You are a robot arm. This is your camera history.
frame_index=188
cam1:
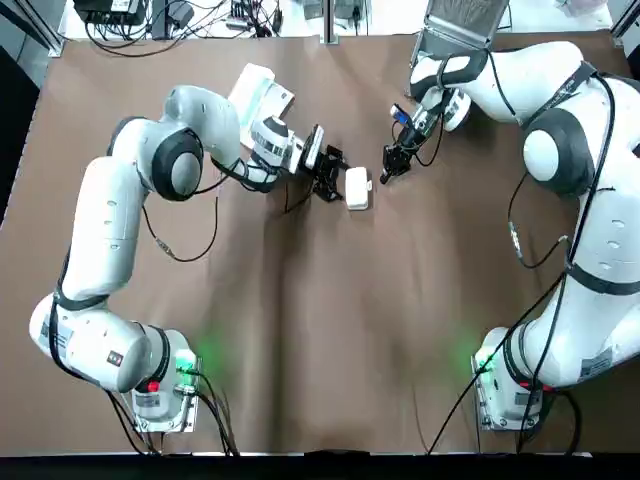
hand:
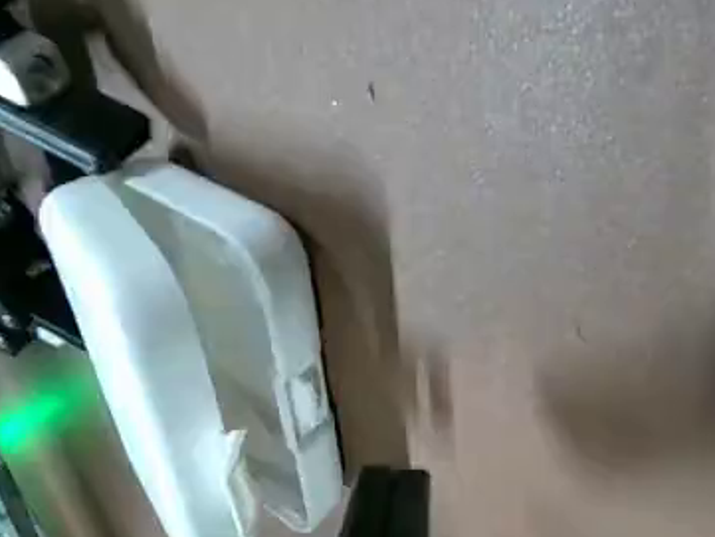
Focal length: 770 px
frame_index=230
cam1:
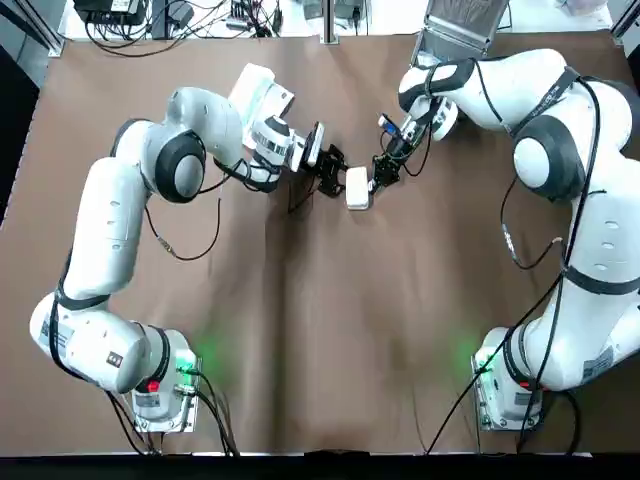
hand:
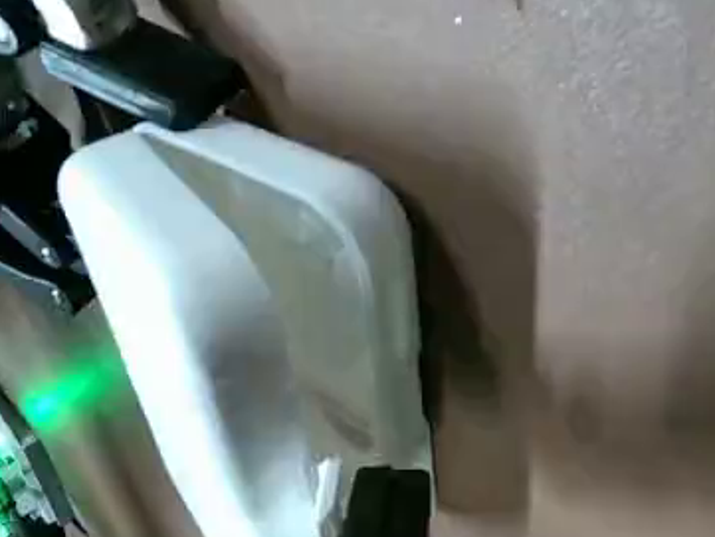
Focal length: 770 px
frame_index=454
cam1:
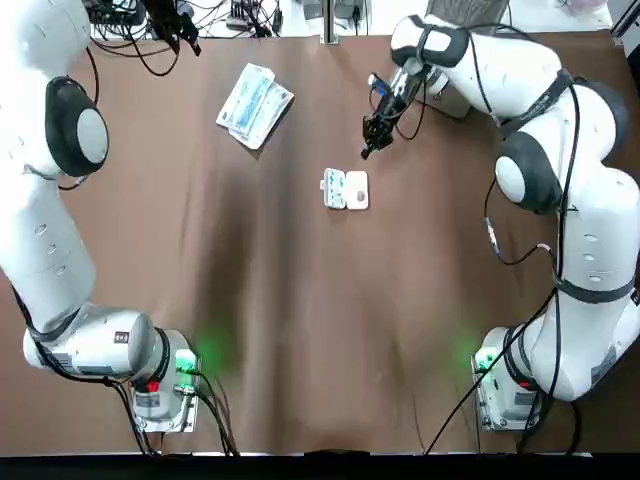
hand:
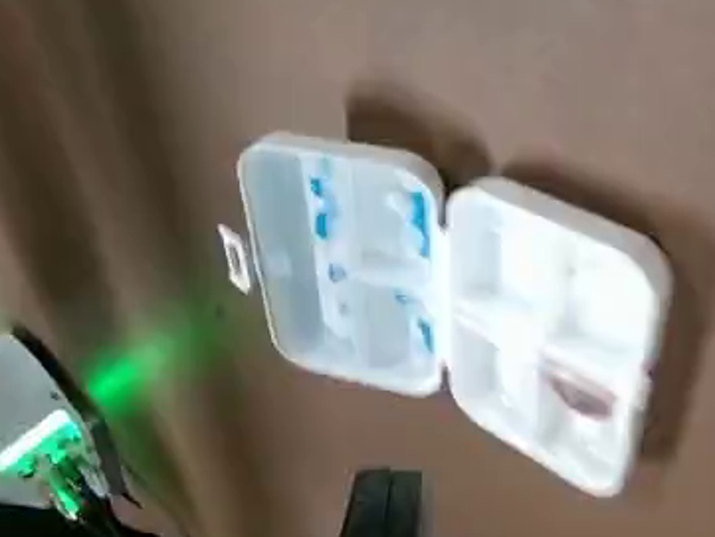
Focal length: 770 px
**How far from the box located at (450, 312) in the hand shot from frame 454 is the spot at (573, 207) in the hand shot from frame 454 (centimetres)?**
6.5

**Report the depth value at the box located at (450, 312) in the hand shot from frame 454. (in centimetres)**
27.6

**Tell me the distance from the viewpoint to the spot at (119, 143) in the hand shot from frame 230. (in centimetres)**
16.1

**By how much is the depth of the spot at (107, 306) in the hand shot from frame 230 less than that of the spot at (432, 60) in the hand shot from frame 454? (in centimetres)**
6.3

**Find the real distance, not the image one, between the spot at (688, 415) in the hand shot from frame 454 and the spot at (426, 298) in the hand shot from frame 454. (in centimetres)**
9.9

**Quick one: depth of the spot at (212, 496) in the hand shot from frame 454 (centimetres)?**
67.8

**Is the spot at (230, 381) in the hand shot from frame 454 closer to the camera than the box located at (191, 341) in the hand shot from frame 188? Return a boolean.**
false

